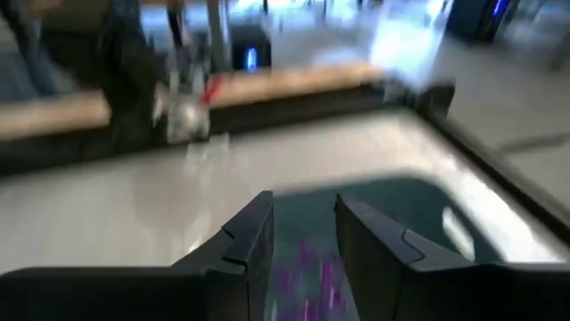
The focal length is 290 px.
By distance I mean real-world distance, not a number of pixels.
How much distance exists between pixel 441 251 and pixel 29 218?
36.2 centimetres

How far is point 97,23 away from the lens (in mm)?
249

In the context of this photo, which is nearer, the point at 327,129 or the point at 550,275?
the point at 550,275

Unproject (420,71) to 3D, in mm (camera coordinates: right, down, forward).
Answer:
(1154, -725, 2418)

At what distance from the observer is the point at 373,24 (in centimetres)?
331.7

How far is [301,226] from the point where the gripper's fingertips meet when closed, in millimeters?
134

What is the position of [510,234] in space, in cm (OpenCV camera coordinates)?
(20.1, 6.7, 25.4)

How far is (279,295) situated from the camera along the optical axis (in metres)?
0.214

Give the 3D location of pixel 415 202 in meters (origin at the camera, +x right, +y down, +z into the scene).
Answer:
(0.108, 0.036, 0.235)

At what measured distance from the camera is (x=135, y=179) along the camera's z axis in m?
0.322

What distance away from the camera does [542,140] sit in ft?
5.550

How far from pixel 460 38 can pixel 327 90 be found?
10.269ft

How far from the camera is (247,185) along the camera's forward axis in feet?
1.017

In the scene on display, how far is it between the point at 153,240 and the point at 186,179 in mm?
78

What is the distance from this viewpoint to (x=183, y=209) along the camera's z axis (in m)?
0.287

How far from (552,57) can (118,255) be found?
136.78 inches

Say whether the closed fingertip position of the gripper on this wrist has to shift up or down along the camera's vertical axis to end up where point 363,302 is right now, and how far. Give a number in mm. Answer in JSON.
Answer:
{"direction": "down", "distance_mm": 22}

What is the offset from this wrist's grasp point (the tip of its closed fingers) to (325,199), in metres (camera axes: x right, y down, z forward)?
(0.022, 0.013, 0.116)

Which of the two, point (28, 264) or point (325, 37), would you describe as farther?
point (325, 37)

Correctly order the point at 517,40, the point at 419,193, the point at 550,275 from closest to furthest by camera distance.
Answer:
1. the point at 550,275
2. the point at 419,193
3. the point at 517,40

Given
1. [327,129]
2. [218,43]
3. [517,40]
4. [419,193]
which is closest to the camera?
[419,193]

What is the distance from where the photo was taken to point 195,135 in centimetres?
35.3

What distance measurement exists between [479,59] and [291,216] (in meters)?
3.115

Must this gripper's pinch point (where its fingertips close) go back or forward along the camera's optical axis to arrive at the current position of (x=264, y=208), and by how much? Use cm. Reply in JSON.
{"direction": "back", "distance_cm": 2.0}

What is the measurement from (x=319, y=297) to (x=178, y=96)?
0.283 meters

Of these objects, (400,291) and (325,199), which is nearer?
(400,291)

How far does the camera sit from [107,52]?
262 millimetres
